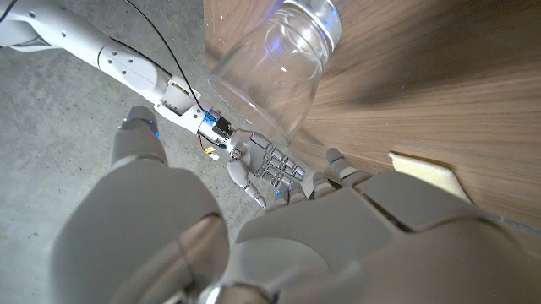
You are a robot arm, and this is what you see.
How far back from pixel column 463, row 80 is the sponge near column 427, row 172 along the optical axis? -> 11.4 cm
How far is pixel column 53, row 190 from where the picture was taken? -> 75.8 cm
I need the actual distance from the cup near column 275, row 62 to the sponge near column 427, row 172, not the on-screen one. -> 25.3 cm
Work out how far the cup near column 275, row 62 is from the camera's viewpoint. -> 14.5 cm
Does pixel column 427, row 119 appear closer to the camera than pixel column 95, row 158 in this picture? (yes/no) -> yes
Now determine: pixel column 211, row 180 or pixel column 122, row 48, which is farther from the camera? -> pixel column 211, row 180
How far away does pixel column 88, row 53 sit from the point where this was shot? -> 35.2 cm
